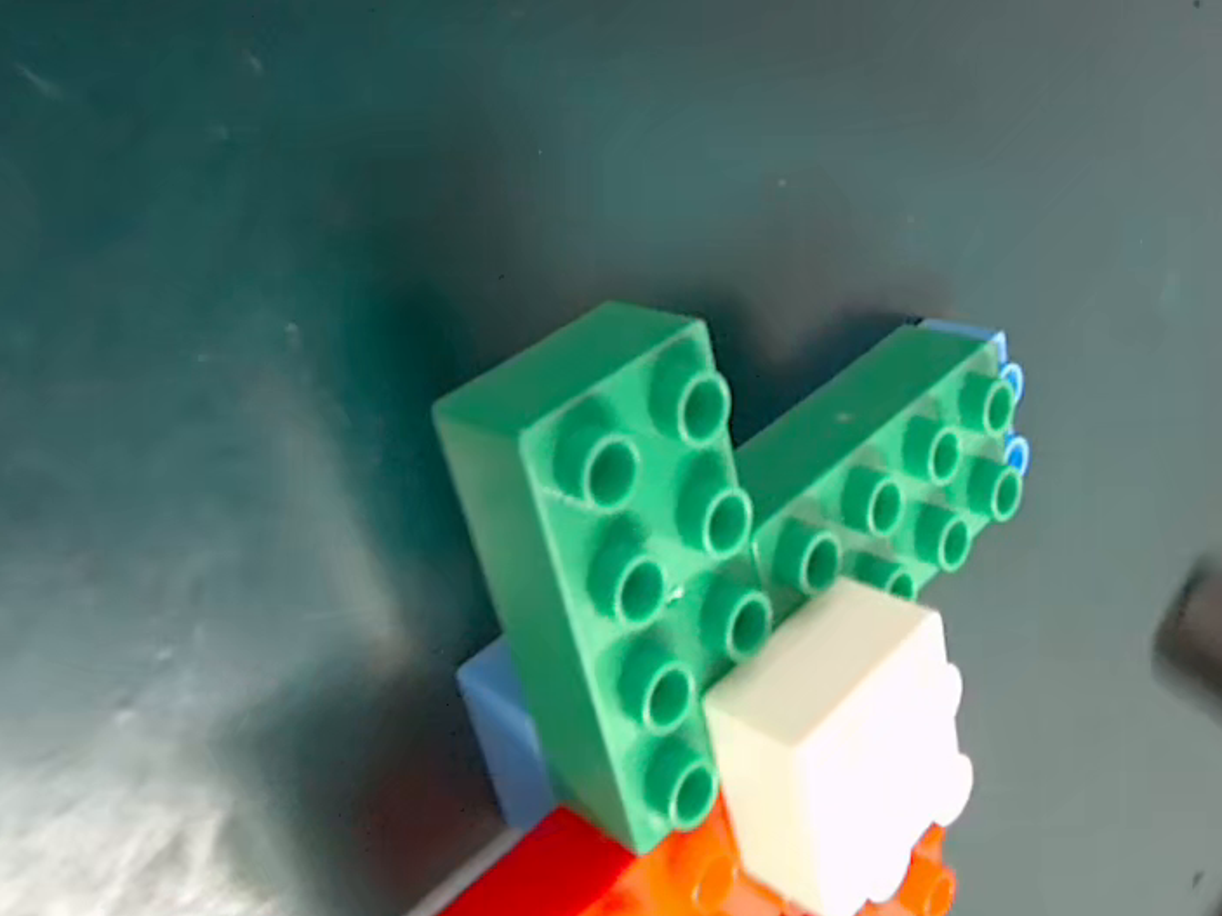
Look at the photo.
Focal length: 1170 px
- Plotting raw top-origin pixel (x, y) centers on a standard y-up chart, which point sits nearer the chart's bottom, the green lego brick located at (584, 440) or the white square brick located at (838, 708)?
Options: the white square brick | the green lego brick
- the green lego brick
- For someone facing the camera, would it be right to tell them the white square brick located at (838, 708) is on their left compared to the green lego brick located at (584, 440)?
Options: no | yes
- yes
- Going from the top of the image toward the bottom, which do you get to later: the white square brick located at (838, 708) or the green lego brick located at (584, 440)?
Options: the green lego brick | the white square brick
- the white square brick
